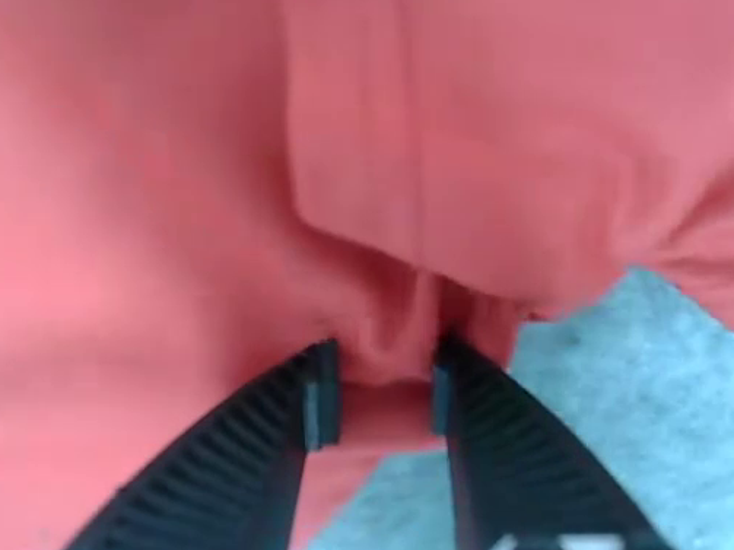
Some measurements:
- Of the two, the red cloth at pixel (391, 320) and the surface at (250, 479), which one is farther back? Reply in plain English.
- As for the red cloth at pixel (391, 320) and the surface at (250, 479), the farther away is the red cloth at pixel (391, 320).
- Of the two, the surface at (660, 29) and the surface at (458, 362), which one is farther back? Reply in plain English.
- As for the surface at (660, 29) and the surface at (458, 362), the farther away is the surface at (458, 362).
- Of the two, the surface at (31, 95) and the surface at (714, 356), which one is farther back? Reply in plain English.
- As for the surface at (31, 95) and the surface at (714, 356), the farther away is the surface at (714, 356).
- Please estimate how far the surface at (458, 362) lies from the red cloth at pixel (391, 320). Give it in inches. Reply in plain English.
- As the crow flies, the surface at (458, 362) to the red cloth at pixel (391, 320) is 0.6 in.
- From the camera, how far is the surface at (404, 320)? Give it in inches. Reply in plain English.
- The depth of the surface at (404, 320) is 4.7 in.
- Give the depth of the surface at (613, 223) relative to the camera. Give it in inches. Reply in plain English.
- From the look of it, the surface at (613, 223) is 4.0 in from the camera.
